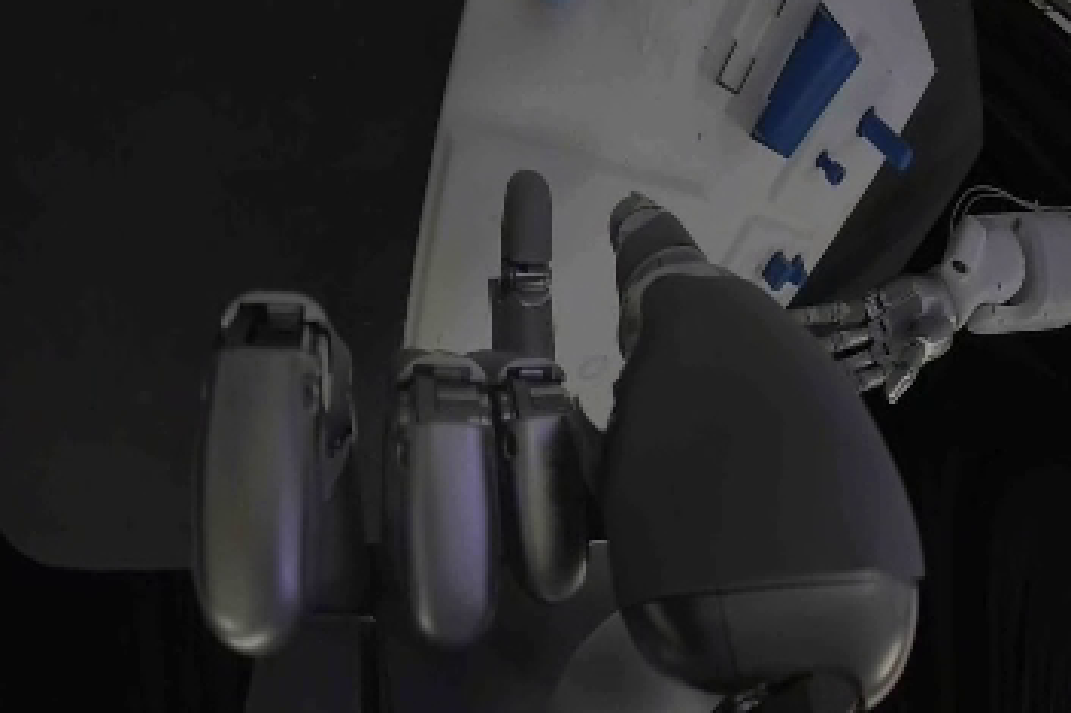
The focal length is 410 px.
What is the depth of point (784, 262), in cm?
31.0
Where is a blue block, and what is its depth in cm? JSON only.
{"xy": [823, 56], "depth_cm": 16.9}
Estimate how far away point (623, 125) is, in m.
0.186
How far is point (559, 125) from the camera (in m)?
0.170
